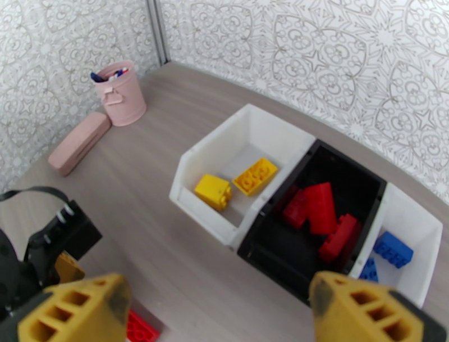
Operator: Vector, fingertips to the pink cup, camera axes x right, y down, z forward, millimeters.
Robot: [-202, -204, 322]
